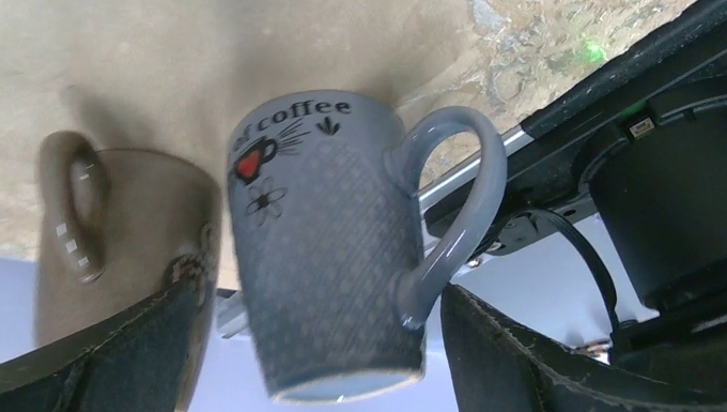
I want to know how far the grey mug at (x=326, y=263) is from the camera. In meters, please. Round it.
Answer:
Somewhere near 0.12 m.
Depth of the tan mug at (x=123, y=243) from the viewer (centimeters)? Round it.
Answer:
I'd estimate 14 cm.
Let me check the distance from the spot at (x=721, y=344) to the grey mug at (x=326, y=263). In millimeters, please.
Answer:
About 103 mm, straight-line.
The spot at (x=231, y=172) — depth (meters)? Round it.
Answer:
About 0.15 m from the camera.
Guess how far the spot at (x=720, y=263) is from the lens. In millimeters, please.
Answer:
About 144 mm.
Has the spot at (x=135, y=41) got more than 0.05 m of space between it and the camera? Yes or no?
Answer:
Yes.
